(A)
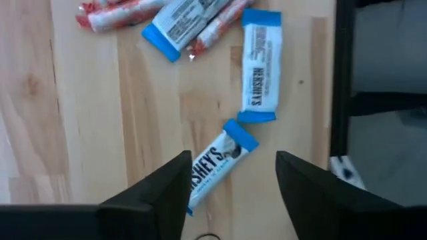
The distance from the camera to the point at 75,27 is 15.9 centimeters.
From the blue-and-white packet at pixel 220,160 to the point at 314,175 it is 11.3 centimeters.
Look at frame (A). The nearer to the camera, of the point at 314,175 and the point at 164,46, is the point at 314,175.
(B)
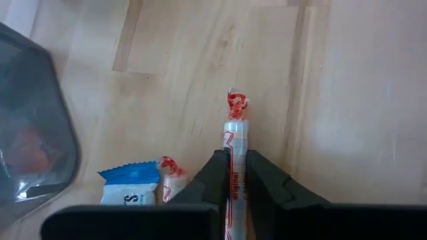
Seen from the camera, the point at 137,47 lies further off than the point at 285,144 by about 3.4 centimeters.
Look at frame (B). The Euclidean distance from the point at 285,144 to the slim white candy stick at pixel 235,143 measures 2.5 centimeters.
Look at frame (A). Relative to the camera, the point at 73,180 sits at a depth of 17.2 centimeters.
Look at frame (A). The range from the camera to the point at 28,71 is 15.7 centimeters.
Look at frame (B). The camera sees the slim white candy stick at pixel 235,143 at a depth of 10.2 centimeters.
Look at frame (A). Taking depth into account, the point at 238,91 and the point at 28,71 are 16.1 centimeters apart.
